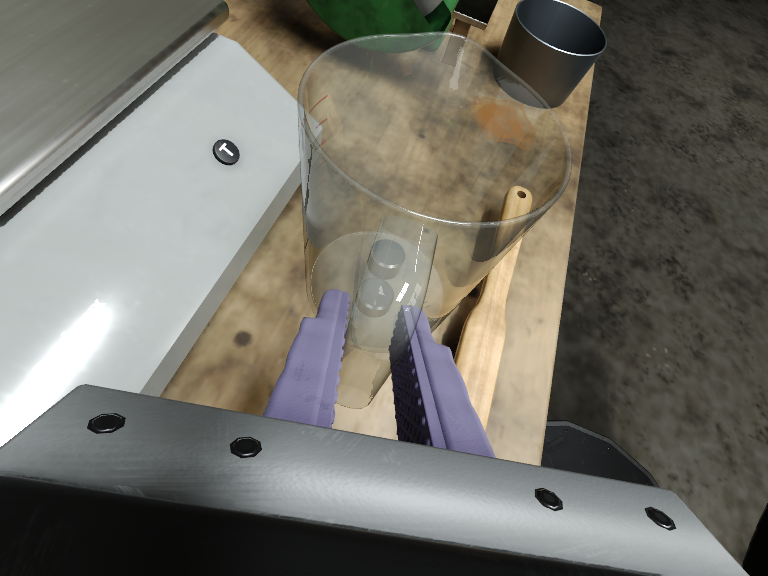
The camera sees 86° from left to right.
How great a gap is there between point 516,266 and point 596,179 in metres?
1.797

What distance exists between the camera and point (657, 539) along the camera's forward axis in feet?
0.217

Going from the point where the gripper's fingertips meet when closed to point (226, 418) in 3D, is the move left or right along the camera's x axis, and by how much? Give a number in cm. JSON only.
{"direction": "left", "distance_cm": 2.0}

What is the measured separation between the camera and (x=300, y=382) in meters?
0.103

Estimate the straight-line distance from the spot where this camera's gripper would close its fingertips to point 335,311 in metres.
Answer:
0.034

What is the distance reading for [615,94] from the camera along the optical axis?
2.267 metres

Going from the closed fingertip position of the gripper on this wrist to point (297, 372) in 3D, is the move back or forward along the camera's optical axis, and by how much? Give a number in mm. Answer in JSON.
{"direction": "back", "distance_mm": 77}

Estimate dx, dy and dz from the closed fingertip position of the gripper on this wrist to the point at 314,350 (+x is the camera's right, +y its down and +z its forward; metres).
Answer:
(-0.014, 0.003, -0.064)

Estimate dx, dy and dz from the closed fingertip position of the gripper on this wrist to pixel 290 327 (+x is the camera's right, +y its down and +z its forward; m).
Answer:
(-0.062, 0.013, 0.117)

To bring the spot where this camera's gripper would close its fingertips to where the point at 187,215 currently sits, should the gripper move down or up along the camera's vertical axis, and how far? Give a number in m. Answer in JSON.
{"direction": "up", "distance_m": 0.062}

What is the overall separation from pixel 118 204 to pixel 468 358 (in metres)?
0.235

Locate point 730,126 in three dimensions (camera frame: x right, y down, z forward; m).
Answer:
(1.974, -0.920, 2.347)

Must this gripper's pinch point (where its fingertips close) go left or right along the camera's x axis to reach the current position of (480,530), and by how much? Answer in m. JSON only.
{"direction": "right", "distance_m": 0.020}

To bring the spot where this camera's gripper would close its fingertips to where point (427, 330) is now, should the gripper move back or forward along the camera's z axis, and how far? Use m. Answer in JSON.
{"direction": "back", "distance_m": 0.025}

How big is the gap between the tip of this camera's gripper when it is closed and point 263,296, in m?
0.150

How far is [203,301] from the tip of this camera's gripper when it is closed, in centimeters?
12.9

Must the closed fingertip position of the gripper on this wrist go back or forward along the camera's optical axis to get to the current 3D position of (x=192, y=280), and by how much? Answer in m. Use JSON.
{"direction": "forward", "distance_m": 0.070}

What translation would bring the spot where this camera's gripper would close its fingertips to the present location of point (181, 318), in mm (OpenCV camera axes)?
(-115, 3, 61)

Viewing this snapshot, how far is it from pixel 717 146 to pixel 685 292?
1130 mm

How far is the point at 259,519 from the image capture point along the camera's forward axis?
0.052m
